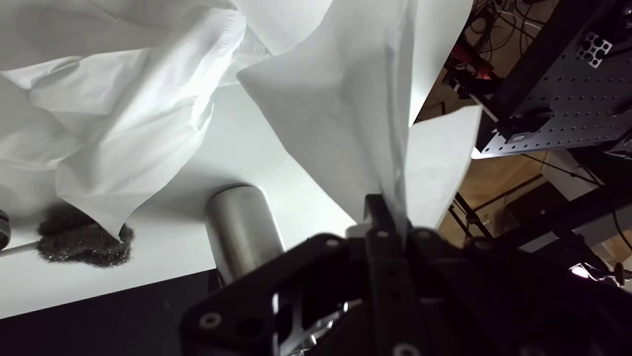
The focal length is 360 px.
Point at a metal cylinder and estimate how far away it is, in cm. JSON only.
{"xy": [241, 227], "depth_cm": 46.3}
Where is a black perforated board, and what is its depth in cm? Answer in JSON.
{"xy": [577, 109], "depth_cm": 58.8}
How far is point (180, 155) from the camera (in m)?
0.352
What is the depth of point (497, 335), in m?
0.074
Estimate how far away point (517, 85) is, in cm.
51.9
